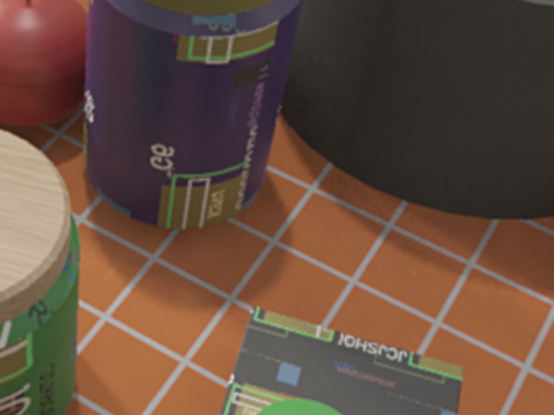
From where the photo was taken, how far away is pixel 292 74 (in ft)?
1.650

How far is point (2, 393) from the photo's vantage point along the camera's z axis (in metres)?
0.345

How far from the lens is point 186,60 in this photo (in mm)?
394

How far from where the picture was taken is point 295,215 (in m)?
0.485

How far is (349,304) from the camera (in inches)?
17.99
